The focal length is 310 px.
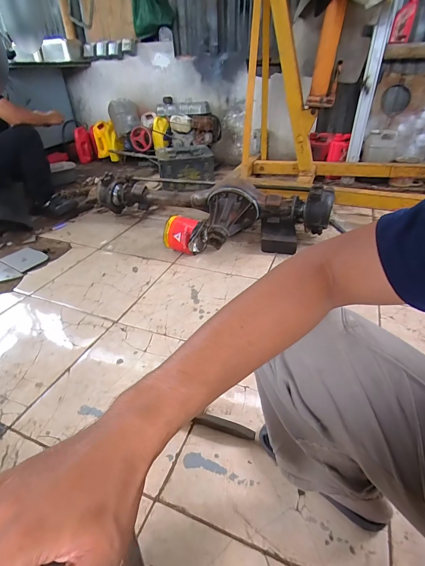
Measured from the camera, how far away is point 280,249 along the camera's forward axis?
4.537ft

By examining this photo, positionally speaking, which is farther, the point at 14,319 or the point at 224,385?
the point at 14,319

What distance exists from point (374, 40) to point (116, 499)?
2.049 m

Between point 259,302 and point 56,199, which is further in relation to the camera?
point 56,199

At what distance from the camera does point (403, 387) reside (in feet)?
1.047

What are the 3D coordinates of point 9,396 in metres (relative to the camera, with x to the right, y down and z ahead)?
(-0.530, 0.295, 0.799)

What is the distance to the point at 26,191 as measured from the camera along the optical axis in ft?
5.580

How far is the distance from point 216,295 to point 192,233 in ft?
1.137

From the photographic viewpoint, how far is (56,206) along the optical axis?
169.1 cm

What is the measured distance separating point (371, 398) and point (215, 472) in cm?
43.8

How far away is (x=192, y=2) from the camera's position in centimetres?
171.9

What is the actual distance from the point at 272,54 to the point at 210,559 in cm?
232.2

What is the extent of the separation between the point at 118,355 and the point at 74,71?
2401mm

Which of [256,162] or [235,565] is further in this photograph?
[256,162]

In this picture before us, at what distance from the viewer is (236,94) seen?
7.353ft

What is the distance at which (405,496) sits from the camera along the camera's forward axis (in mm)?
347

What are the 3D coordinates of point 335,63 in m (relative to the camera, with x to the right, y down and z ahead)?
(0.601, -1.075, 1.501)

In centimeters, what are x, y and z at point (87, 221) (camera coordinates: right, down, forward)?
(-70.1, -34.5, 172.4)

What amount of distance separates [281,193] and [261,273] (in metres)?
0.581

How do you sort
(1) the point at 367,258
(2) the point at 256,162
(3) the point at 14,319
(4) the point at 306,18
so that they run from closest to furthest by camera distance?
(1) the point at 367,258 → (3) the point at 14,319 → (4) the point at 306,18 → (2) the point at 256,162

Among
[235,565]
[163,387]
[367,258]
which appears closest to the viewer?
[163,387]

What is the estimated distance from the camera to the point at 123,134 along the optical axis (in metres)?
2.512

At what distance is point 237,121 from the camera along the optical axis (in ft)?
8.218
